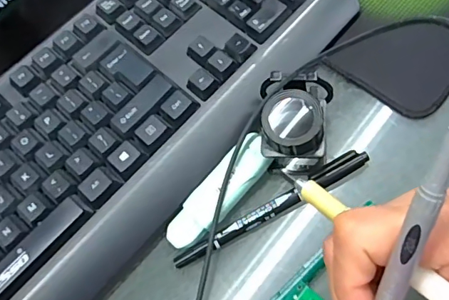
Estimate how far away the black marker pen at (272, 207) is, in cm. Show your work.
Opposite edges: (174, 264), (367, 153)
Actual size across the line of sight ≈ 14.5 cm
Size in the image = √((367 - 174)² + (264 - 153)²) = 223 px
Focal length ≈ 460 px
Depth = focal length · actual size / size in the image = 460 · 14.5 / 223 = 29.9 cm
